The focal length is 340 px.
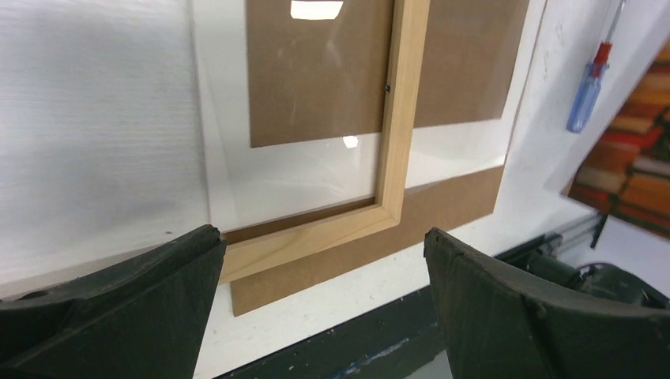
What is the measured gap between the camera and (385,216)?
260 mm

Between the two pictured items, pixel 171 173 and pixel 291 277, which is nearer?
pixel 171 173

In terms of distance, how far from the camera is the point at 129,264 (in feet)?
0.32

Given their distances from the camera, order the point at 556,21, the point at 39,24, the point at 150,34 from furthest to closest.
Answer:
the point at 556,21 → the point at 150,34 → the point at 39,24

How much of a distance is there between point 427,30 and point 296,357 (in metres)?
0.27

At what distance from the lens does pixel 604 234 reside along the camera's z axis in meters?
0.69

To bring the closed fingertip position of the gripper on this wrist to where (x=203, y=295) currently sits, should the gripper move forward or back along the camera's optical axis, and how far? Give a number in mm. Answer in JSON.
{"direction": "back", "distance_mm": 23}

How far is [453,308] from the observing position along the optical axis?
113 mm

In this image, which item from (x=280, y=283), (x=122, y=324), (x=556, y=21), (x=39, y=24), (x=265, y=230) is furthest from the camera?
(x=556, y=21)

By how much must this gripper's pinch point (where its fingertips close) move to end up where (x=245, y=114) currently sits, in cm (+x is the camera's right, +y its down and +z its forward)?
(-4.2, -6.0, 3.4)

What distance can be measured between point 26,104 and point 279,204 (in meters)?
0.13

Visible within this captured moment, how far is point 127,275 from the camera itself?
8.8 centimetres

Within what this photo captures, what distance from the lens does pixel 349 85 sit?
21.5cm

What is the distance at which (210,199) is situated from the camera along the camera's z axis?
19.0 cm

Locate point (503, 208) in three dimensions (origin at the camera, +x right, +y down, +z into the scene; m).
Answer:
(0.203, 0.017, 0.404)

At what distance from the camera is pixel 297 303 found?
26.2 cm

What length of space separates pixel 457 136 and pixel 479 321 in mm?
232

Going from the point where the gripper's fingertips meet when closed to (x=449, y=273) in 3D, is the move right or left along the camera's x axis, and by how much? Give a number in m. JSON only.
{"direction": "right", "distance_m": 0.045}

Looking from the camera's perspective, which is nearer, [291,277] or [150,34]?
[150,34]

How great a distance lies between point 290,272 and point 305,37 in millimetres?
153

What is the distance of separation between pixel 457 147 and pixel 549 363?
0.26m

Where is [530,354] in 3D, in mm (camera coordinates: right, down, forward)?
(39, 32, 68)

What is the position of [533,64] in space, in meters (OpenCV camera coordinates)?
(0.195, -0.126, 0.330)

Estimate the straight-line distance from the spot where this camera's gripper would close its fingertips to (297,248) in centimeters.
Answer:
7.7

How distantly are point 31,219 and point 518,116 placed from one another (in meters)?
0.39

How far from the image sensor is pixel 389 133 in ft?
0.78

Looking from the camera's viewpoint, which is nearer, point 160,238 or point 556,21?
point 160,238
